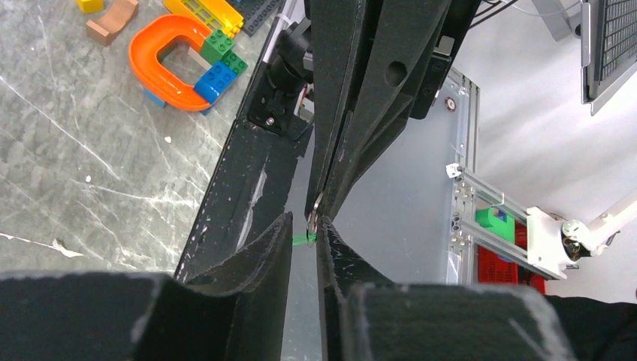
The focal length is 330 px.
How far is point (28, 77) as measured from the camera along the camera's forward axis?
0.38 meters

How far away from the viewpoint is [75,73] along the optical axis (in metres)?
0.41

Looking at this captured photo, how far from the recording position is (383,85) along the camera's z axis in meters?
0.13

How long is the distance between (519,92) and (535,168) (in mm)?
609

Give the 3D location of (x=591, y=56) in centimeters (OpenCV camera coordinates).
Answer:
(37.1, -17.0, 43.4)

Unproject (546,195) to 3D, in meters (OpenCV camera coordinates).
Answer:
(1.227, 0.067, 1.721)

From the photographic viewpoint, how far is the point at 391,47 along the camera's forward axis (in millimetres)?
120

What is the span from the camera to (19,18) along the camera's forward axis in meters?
0.39

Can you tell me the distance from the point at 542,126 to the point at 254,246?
1424 mm

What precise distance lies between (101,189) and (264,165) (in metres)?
0.22

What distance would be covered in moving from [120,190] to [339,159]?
14.33 inches

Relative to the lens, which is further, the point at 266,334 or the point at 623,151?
the point at 623,151

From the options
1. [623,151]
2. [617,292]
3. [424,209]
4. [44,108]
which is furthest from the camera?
[617,292]

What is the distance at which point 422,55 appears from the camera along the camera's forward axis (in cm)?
13.8

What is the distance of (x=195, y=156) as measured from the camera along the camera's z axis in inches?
18.14

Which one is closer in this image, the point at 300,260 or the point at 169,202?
the point at 169,202

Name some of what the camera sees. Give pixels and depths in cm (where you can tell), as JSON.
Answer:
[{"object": "keyring", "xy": [315, 219]}, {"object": "orange arch", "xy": [169, 57], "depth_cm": 46.4}, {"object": "green key", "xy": [300, 239]}]

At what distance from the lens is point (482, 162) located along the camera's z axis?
1.53 meters
